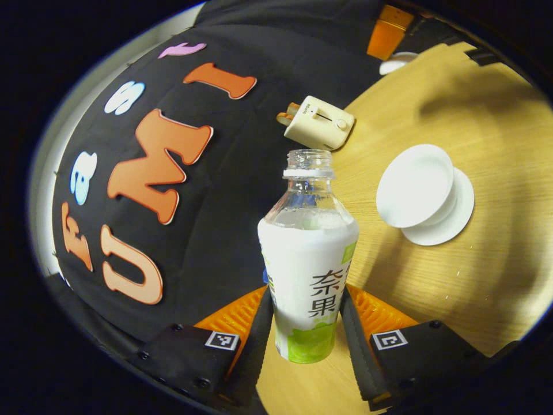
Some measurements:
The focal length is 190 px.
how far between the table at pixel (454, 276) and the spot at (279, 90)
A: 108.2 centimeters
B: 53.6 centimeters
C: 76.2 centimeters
C
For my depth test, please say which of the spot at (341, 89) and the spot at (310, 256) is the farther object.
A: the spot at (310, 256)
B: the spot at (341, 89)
B
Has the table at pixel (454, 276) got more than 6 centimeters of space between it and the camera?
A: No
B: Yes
B
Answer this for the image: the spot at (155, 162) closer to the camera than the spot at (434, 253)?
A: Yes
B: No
B
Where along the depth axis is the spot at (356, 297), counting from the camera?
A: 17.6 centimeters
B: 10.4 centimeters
B
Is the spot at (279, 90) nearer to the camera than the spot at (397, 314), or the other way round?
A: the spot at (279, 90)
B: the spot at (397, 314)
B
